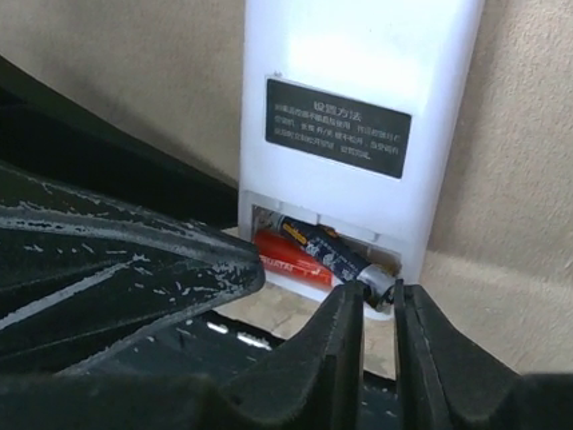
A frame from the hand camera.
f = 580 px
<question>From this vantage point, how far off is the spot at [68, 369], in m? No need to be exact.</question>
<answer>0.15 m.</answer>
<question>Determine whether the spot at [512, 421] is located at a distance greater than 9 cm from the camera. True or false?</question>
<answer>False.</answer>
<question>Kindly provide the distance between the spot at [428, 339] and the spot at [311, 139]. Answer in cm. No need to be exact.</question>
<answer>6 cm.</answer>
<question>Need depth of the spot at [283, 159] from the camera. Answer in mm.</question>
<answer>151 mm.</answer>
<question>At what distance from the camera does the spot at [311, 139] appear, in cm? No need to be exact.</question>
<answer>14 cm.</answer>
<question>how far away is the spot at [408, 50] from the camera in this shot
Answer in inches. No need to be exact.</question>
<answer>5 in.</answer>
